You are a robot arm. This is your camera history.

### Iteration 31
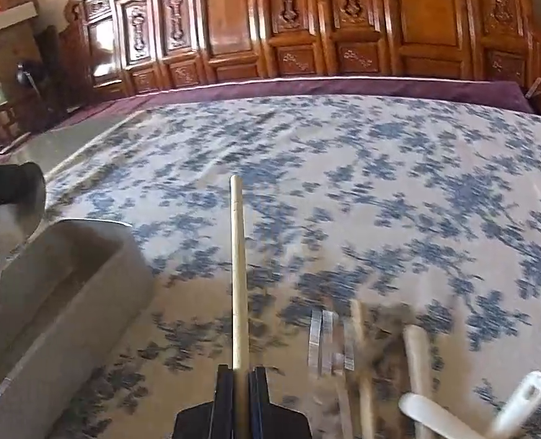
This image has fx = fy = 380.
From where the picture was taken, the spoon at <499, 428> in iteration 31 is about 0.155 meters away.

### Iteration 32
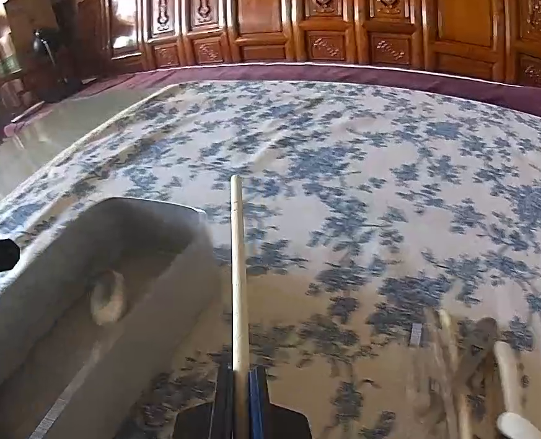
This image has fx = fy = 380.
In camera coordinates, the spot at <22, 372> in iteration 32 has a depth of 0.225 meters.
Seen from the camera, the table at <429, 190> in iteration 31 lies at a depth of 0.352 meters.
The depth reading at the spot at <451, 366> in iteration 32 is 0.198 meters.
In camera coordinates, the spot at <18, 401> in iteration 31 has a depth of 0.172 meters.
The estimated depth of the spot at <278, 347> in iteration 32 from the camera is 0.226 meters.
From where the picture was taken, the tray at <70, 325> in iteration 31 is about 0.214 meters away.
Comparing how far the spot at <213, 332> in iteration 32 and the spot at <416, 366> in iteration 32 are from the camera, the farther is the spot at <213, 332> in iteration 32.
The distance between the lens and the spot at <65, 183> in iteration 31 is 0.556 meters.
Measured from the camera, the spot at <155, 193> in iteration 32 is 0.403 meters away.
